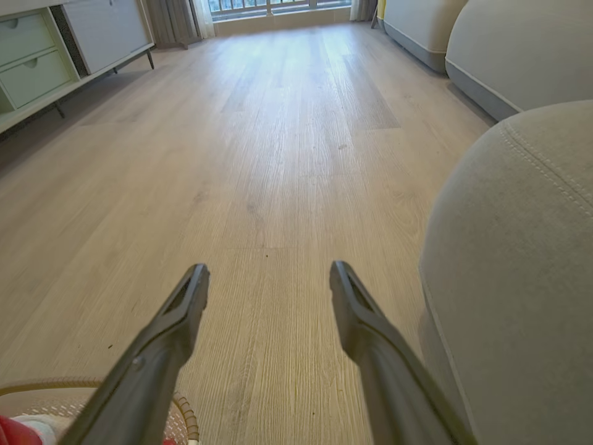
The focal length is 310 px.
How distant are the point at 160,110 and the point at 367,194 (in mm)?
1237

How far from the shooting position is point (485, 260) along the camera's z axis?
0.303 metres

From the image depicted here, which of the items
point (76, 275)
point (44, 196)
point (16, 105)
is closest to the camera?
point (76, 275)

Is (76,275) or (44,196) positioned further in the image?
(44,196)

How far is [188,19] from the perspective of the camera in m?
3.095

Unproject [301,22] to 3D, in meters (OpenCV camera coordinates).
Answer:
(0.050, -2.232, 3.421)

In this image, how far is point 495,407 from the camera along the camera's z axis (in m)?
0.282

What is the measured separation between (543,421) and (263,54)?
263.8cm

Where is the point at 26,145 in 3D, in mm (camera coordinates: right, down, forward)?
(-1291, -370, 1324)

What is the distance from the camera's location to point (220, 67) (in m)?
2.190

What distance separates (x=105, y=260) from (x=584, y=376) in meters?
0.810

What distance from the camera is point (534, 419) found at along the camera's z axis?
23.4 cm

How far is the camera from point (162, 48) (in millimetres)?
3117

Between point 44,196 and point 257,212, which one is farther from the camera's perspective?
point 44,196

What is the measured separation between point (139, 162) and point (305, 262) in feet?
2.621

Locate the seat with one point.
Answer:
(550, 259)

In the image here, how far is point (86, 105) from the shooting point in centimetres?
173.9

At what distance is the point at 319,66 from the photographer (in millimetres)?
1952
